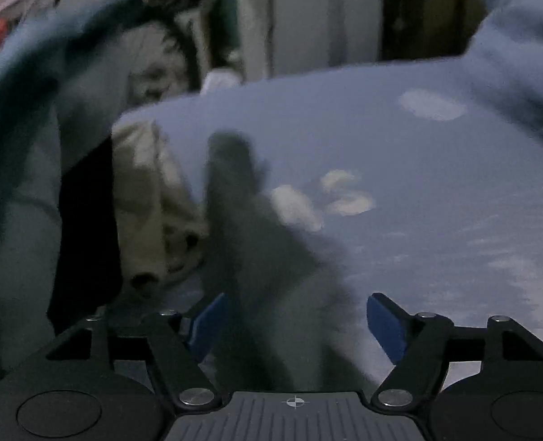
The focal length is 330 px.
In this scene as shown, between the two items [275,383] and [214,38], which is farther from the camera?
[214,38]

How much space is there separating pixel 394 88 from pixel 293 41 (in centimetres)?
44.6

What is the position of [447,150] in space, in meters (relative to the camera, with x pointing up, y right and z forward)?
(0.077, 0.194, 0.332)

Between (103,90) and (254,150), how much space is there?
0.183 m

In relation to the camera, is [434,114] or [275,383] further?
[434,114]

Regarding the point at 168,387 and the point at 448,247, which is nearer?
the point at 168,387

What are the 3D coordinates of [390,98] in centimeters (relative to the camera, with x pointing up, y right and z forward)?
(17.0, 16.3, 42.8)

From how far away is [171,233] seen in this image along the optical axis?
0.266 metres

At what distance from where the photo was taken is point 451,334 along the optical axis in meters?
0.077

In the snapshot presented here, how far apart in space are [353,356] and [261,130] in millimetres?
285

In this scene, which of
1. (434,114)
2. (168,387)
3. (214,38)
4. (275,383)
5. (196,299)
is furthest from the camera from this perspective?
(214,38)

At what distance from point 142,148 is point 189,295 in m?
0.202

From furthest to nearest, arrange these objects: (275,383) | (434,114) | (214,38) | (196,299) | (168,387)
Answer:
(214,38)
(434,114)
(196,299)
(275,383)
(168,387)

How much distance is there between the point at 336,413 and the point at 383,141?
0.347 meters

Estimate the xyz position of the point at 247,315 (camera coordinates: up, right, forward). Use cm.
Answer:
(-6.6, -1.7, 22.8)

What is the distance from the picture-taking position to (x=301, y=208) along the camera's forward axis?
295mm

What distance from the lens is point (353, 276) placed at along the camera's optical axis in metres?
0.241

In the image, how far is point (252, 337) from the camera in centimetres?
21.6

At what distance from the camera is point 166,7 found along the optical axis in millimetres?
1043

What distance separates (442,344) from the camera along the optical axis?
2.84 inches

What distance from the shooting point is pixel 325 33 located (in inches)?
30.87

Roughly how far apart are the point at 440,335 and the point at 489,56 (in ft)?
1.643

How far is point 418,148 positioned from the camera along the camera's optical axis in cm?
34.0
